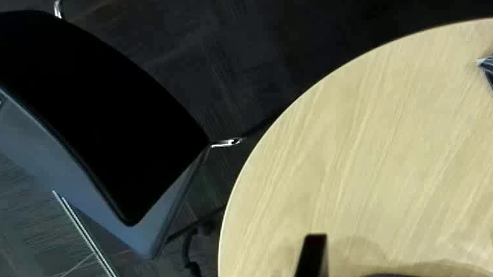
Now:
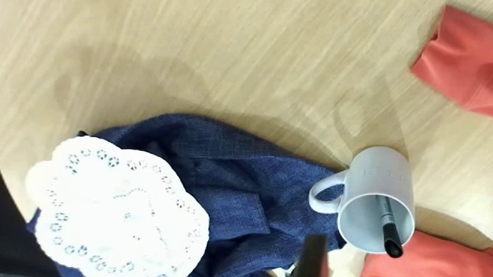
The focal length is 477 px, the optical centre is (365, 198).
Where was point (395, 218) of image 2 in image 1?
out of view
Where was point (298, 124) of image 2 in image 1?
[464, 259]
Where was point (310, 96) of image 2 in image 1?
[468, 234]
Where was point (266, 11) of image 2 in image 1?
[417, 181]
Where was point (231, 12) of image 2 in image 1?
[390, 189]
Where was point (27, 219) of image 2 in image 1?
out of view
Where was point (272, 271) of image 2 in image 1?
out of view
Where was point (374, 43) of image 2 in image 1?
out of view
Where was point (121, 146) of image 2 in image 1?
out of view
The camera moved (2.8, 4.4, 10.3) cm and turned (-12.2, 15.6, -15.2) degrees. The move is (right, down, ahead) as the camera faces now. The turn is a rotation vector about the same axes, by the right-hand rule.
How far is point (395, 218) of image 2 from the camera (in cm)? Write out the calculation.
In image 1: out of view, so can't triangulate
Depth ≈ 58.5 cm
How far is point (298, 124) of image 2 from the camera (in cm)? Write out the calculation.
In image 1: (464, 259)
Lens distortion: small
With the camera's turn undone = (464, 259) rotated by (12.2, -15.6, 15.2) degrees = (328, 164)
Shift in y = 164 − 124 = 40 px
Pixels from centre = 164 − 198 = -34 px
Depth = (focal length × move down − pixels from centre × move ahead) ÷ shift = (477 × 4.4 − (-34) × 10.3) ÷ 40 = (2098.8 − (-350.2)) ÷ 40 = 2449 ÷ 40 = 61.2 cm
